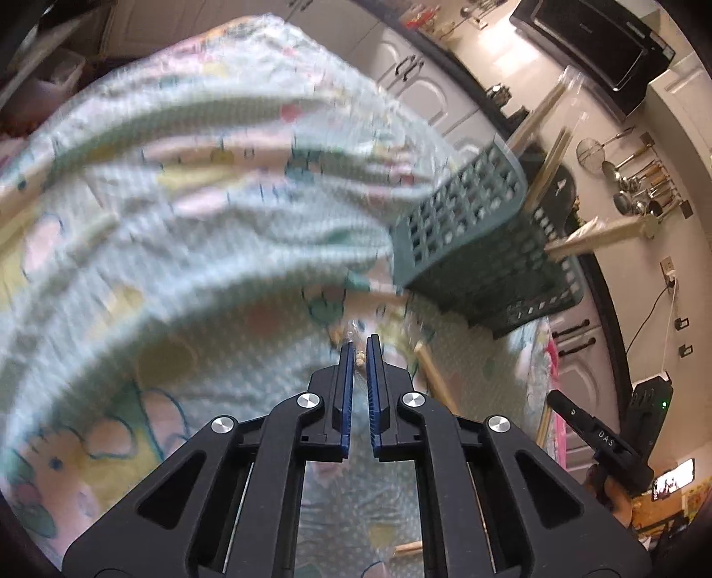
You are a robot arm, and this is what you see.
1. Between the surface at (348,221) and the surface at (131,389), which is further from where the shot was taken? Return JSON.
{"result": "surface at (348,221)"}
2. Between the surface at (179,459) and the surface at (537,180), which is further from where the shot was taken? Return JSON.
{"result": "surface at (537,180)"}
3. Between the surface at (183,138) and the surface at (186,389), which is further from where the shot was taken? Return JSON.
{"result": "surface at (183,138)"}
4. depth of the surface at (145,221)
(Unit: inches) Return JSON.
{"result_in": 4.1}
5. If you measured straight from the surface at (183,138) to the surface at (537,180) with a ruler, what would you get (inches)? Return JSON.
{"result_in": 10.5}
